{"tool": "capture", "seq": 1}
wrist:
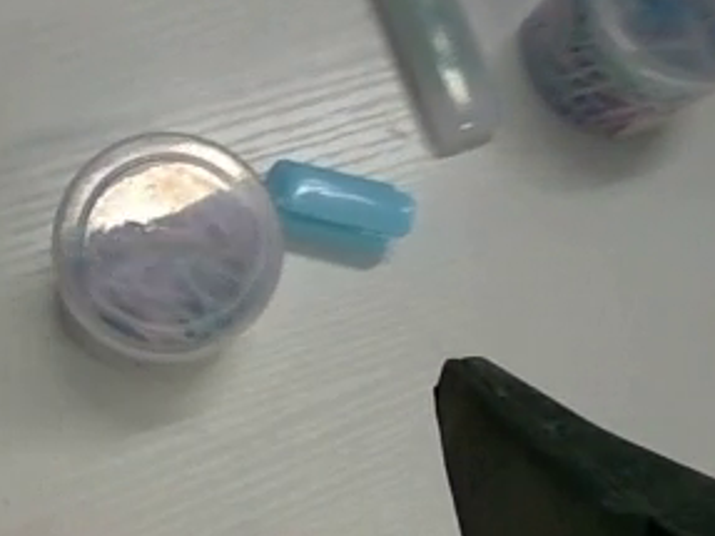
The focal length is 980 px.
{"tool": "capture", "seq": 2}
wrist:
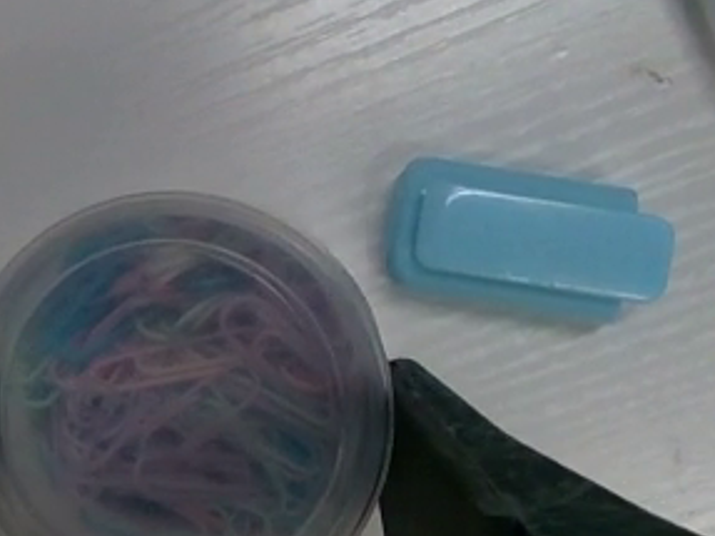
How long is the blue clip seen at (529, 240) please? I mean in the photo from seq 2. 5 centimetres
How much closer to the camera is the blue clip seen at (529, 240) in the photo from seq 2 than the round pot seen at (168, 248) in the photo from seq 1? 9 centimetres
